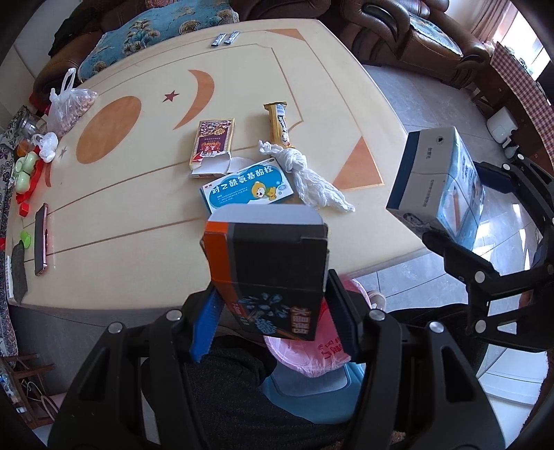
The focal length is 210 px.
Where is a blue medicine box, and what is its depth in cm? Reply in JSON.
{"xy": [249, 185], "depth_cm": 28.2}
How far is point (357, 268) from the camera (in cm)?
28.1
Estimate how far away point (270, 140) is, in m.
0.329
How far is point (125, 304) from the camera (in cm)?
25.4
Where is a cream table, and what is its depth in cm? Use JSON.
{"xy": [138, 207], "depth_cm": 29.4}
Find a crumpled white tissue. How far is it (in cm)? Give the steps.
Location: (307, 176)
Endpoints: (266, 141), (332, 207)
Apparent span = sqrt((332 - 266)^2 + (207 - 141)^2) = 93 px
Actual span ≈ 13.6 cm
Distance from the camera = focal length * actual span / apparent span = 210 * 13.6 / 93 = 30.7 cm
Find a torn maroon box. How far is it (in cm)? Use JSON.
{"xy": [213, 145], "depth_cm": 29.9}
